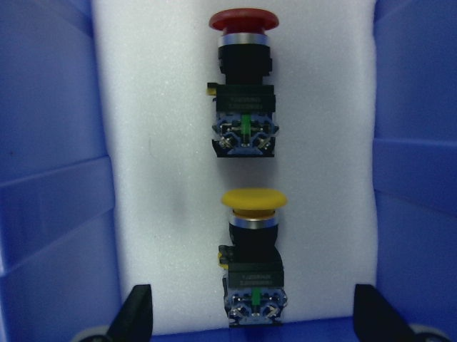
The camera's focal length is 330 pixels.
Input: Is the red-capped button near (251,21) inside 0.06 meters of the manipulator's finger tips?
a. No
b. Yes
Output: a
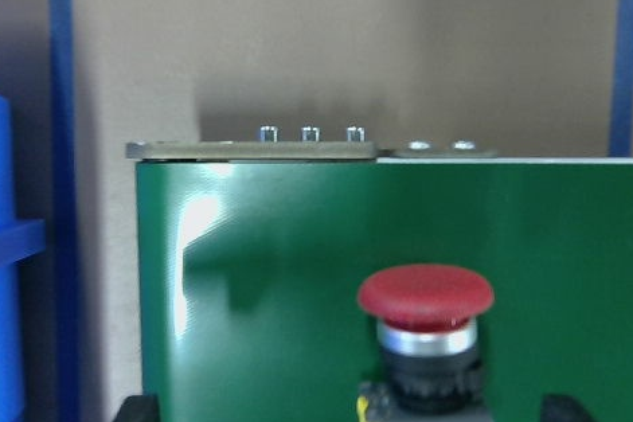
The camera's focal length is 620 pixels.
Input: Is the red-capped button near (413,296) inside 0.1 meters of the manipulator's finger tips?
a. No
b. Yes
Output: b
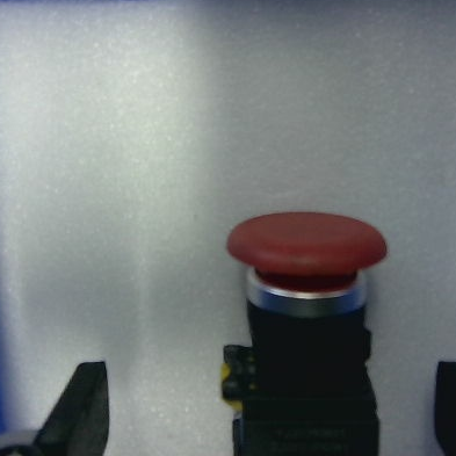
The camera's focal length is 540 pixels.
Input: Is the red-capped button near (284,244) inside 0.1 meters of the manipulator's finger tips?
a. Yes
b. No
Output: a
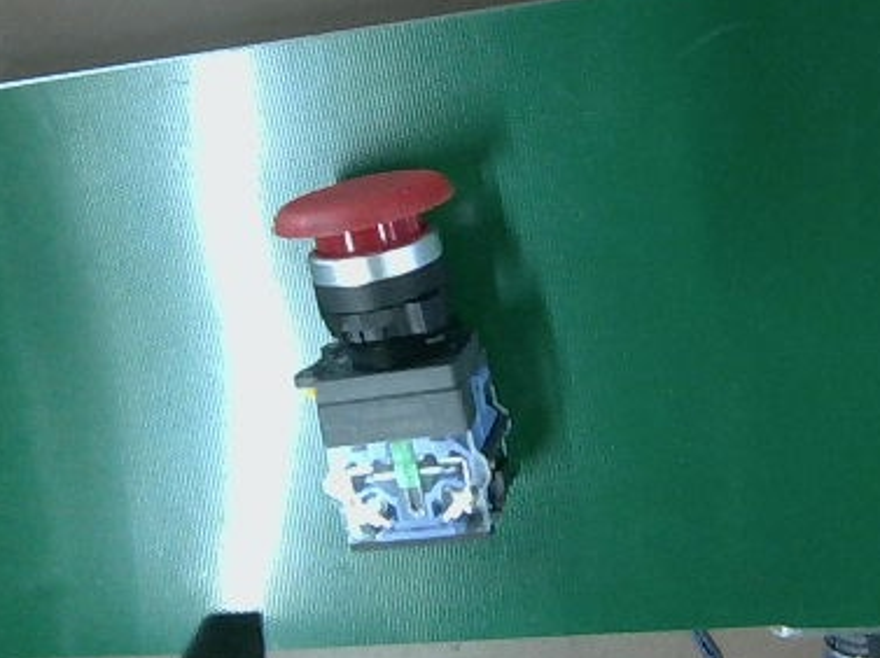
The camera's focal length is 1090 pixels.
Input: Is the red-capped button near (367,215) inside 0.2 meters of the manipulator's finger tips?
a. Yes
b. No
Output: a
